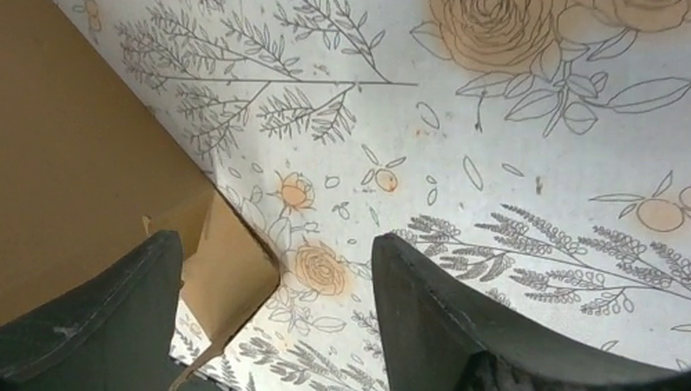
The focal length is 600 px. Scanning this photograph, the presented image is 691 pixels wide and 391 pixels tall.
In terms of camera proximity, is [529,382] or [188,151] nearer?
[529,382]

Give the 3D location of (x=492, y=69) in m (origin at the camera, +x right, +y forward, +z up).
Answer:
(0.045, 0.189, 0.039)

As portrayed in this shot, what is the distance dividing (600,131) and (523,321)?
107 mm

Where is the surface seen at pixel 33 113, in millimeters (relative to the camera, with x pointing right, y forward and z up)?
(-131, 238, 34)

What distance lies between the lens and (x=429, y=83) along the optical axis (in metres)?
0.202

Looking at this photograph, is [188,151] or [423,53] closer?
[423,53]

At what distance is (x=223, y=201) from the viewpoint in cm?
28.8

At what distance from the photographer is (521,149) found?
196 mm

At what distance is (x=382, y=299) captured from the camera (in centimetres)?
13.8

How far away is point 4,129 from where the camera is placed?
0.732 feet

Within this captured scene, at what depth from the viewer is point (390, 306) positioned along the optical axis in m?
0.127

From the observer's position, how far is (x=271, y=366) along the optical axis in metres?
0.333

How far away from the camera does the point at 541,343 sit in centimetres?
8.2

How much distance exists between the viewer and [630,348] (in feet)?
0.686

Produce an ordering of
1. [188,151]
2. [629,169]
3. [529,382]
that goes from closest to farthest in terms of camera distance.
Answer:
[529,382] < [629,169] < [188,151]

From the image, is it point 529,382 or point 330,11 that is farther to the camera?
point 330,11

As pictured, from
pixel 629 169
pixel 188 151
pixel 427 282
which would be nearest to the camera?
pixel 427 282

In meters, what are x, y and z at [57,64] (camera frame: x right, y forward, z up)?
(-0.135, 0.264, 0.061)

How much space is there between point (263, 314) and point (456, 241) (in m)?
0.130

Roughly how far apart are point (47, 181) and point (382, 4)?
5.64 inches

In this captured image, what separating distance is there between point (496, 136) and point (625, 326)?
75 mm

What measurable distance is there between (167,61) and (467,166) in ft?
0.475

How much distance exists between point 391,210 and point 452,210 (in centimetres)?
2.6
